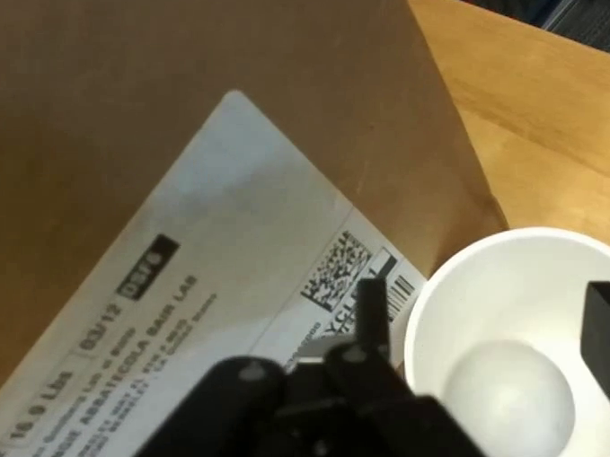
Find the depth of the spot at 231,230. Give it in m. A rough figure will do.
The depth is 0.15 m.
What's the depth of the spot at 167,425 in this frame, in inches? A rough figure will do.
4 in, roughly.
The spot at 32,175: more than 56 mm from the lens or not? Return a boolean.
true
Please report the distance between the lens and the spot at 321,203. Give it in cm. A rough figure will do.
Maybe 17 cm.
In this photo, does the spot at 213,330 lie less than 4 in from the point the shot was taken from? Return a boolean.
false
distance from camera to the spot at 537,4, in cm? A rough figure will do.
Around 131 cm.
